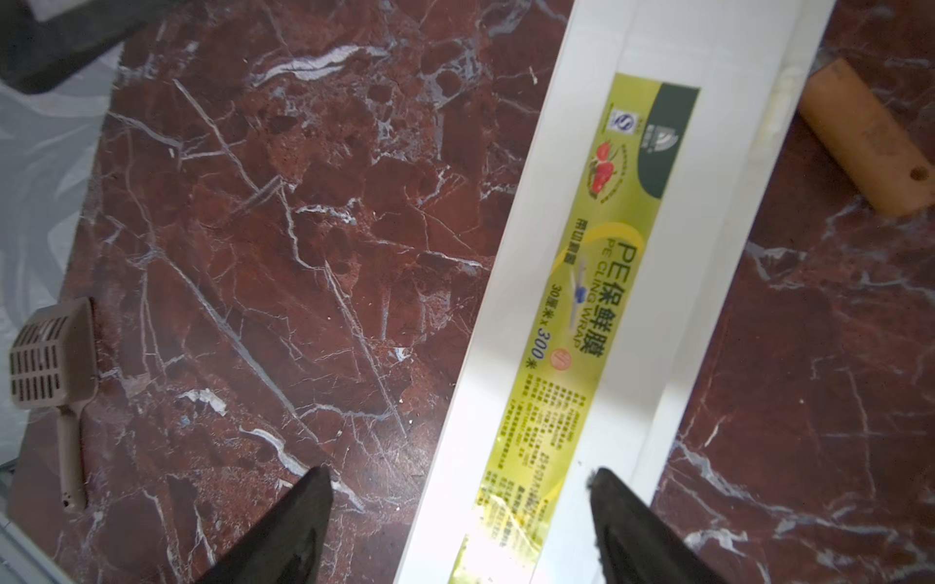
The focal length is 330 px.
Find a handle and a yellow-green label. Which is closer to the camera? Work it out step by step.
Handle: pixel (69, 439), depth ≈ 32.4 cm
Yellow-green label: pixel (647, 110), depth ≈ 14.2 cm
Comparison: 14.2 < 32.4
Closer to the camera: yellow-green label
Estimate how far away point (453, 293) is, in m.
0.234
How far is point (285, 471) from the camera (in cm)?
26.8
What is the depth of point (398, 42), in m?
0.246
